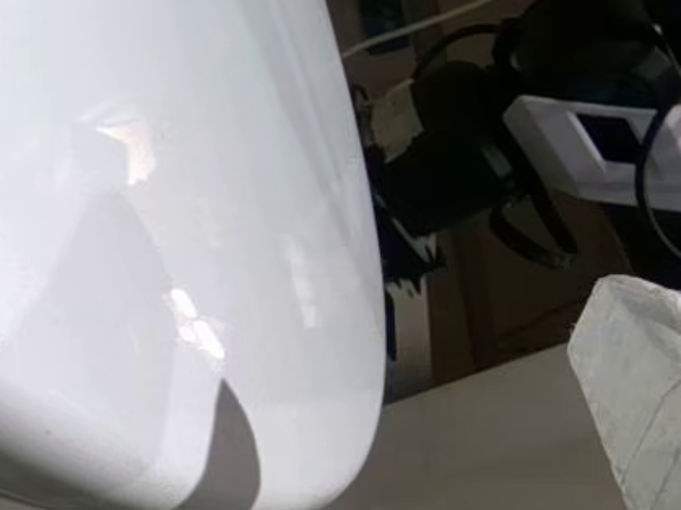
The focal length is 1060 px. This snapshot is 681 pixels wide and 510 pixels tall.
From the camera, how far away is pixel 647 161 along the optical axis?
2.060 ft

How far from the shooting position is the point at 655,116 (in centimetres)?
60.0

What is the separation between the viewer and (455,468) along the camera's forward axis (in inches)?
15.77

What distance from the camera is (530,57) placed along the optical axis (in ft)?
2.129
